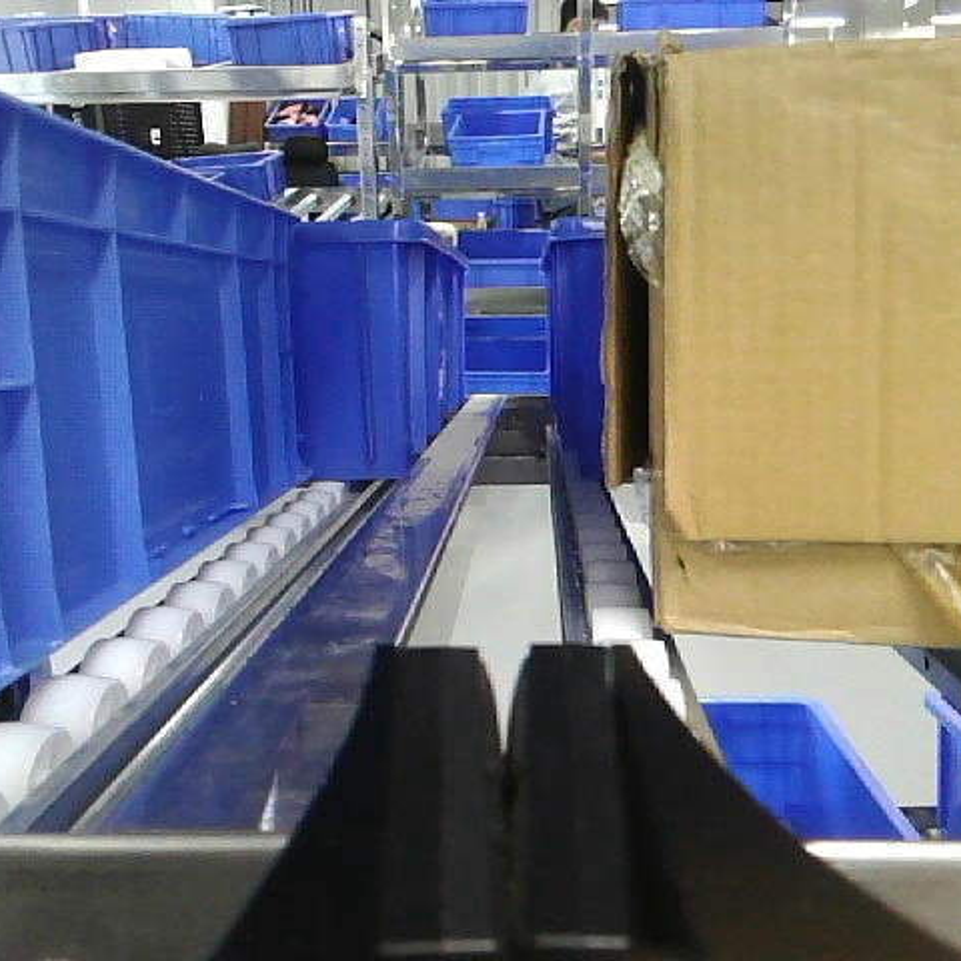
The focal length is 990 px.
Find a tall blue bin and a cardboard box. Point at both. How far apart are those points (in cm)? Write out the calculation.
Tall blue bin: pixel (45, 383), depth ≈ 30.5 cm
Cardboard box: pixel (883, 323), depth ≈ 31.3 cm
Offset in the image plane ≈ 26.1 cm
Depth offset = 31.3 − 30.5 = 0.8 cm
Distance = √(offset in the image plane² + depth offset²) = √(26.1² + 0.8²) = 26.1 cm
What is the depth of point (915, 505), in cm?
31.8
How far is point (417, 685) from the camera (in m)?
0.099
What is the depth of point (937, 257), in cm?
30.9
